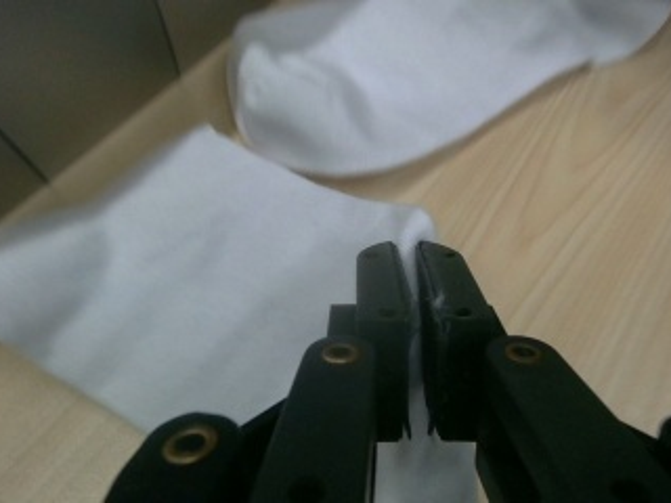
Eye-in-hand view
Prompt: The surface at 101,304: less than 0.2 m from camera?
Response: yep

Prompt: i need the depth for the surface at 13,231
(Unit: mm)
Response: about 143 mm

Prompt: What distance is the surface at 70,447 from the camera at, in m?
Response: about 0.121 m

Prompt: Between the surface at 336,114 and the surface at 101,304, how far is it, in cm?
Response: about 9.6 cm

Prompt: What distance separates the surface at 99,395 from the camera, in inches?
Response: about 4.9 in

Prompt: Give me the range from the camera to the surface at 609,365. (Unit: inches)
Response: about 5.2 in

